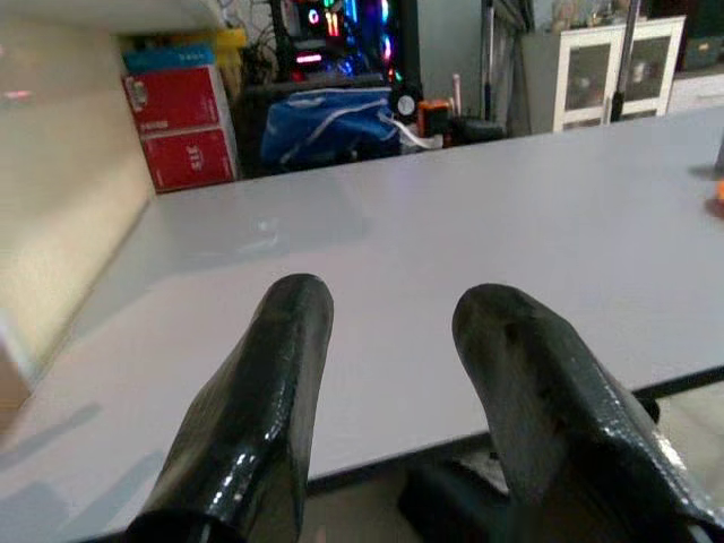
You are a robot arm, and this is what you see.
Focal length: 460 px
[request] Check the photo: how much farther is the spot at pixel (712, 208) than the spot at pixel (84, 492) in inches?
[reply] about 10.2 in
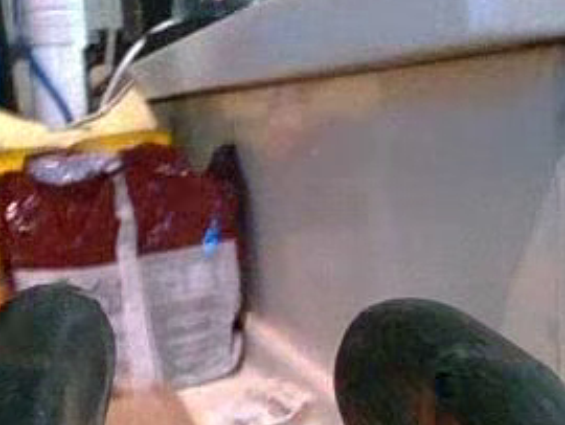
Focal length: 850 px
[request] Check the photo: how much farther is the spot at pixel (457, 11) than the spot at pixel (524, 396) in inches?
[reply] about 5.8 in
